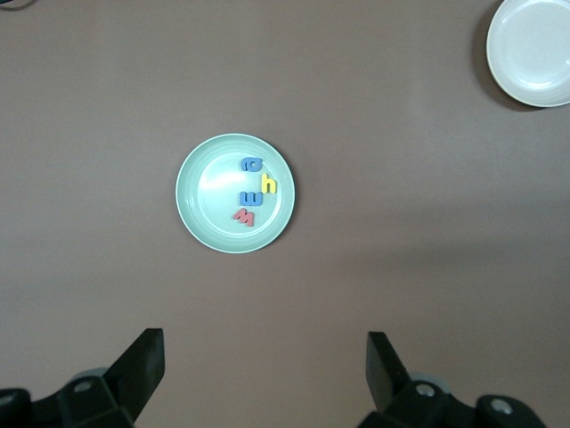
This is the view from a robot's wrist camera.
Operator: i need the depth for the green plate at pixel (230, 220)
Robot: about 23.6 inches
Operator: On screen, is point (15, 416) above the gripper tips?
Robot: no
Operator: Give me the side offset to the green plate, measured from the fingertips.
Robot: left by 3.6 inches
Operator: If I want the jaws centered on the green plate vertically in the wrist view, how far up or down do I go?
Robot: up by 0.7 inches
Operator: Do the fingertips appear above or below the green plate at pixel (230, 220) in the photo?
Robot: below
